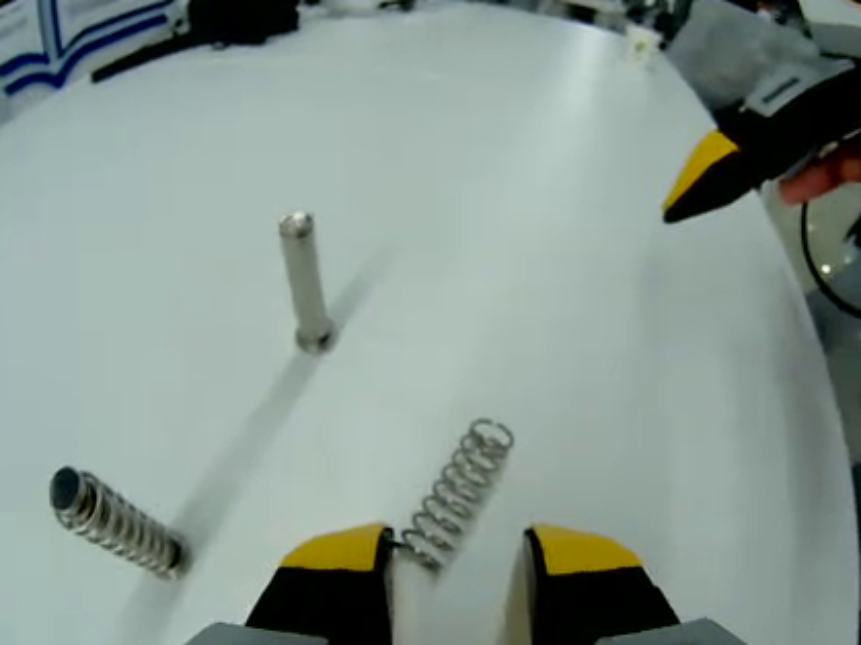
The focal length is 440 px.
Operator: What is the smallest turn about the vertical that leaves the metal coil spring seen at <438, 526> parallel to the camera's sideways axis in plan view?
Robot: 60°
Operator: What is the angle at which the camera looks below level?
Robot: 47°
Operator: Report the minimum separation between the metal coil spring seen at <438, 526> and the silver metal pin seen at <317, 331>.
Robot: 65 millimetres
